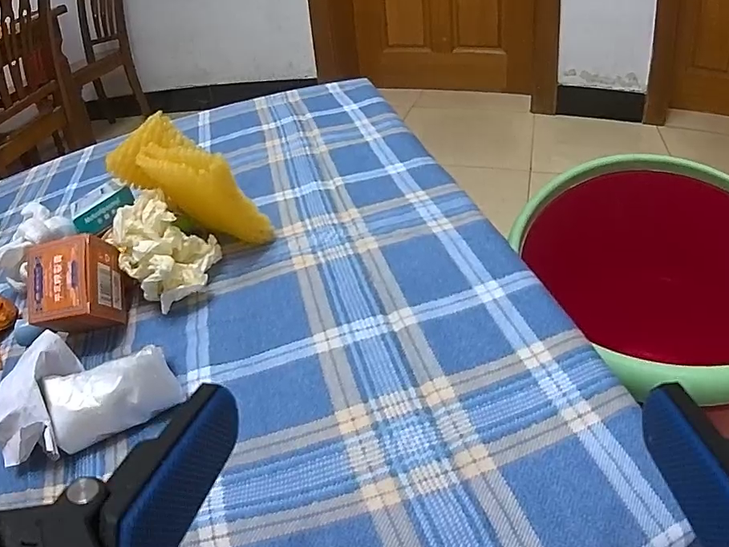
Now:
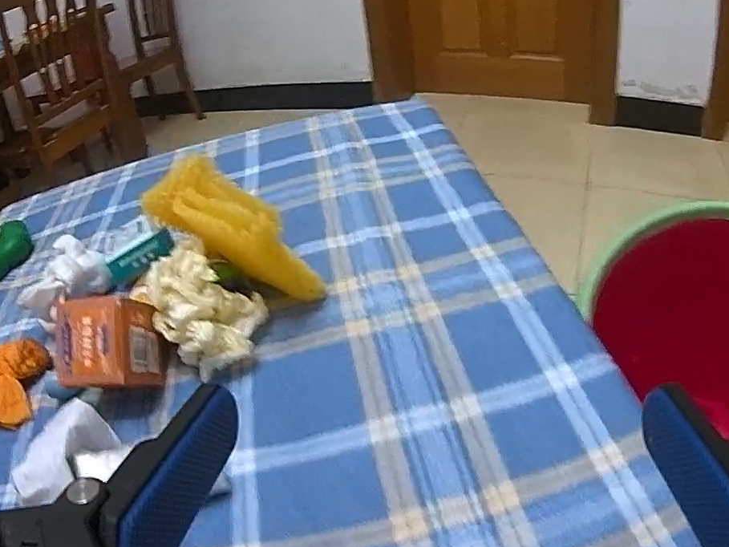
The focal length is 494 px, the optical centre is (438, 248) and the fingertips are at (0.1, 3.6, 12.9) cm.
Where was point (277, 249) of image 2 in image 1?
[232, 189]
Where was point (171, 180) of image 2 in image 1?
[133, 139]
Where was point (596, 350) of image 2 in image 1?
[522, 269]
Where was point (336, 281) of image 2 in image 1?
[284, 227]
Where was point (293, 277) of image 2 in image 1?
[245, 219]
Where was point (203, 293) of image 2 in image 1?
[163, 234]
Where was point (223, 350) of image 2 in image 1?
[181, 283]
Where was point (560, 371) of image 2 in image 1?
[488, 286]
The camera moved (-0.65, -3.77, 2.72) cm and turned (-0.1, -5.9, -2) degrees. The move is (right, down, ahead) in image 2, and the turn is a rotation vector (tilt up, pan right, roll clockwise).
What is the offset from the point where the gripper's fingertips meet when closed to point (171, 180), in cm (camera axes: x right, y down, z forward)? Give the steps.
Same point in image 1: (133, 139)
Lens distortion: too large to triangulate
Depth by eye ≈ 26.3 cm
Right of the camera ≈ -16.0 cm
Down from the camera ≈ -4.1 cm
Offset = (right, down, depth) − fingertips = (-16.0, -4.1, 26.3) − (0.1, 3.6, 12.9) = (-16.1, -7.7, 13.4) cm
Is that point where the fingertips would close? no
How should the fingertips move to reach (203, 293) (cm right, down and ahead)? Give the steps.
Same point in image 1: (163, 234)
Lens distortion: too large to triangulate
Depth by eye ≈ 23.9 cm
Right of the camera ≈ -12.4 cm
Down from the camera ≈ 2.4 cm
Offset = (right, down, depth) − fingertips = (-12.4, 2.4, 23.9) − (0.1, 3.6, 12.9) = (-12.5, -1.2, 11.0) cm
Is that point where the fingertips would close? no
